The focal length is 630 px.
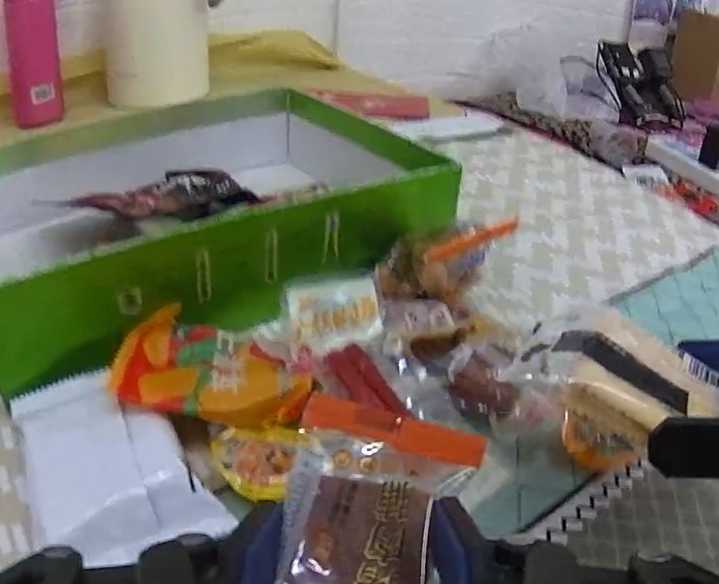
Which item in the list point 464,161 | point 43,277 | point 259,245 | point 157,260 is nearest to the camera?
point 43,277

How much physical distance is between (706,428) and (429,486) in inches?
3.18

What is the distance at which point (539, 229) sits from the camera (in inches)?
18.08

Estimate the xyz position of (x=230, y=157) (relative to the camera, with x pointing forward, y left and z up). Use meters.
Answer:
(0.500, 0.105, 0.111)

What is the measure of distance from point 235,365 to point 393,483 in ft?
0.43

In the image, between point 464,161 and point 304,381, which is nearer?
point 304,381

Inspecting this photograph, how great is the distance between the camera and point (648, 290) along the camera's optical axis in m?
0.39

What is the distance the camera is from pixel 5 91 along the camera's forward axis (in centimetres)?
66.8

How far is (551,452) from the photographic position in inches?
10.47

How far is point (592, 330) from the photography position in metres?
0.20

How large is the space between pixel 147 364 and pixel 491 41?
107.8cm

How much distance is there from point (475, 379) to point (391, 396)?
37 millimetres

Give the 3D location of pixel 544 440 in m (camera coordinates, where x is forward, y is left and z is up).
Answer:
(0.272, -0.085, -0.067)

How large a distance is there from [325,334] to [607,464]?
0.459 feet

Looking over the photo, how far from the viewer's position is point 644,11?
1.36 meters

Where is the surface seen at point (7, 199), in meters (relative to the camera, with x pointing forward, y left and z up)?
(0.399, 0.255, 0.073)

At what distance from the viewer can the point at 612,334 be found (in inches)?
7.82

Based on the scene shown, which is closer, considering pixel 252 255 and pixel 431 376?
pixel 431 376

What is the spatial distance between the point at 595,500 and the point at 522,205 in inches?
11.75

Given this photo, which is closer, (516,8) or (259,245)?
(259,245)

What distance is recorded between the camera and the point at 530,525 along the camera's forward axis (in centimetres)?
23.2

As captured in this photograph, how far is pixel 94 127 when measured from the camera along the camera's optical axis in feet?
1.37

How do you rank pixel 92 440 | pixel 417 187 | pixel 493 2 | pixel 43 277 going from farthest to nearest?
pixel 493 2
pixel 417 187
pixel 43 277
pixel 92 440
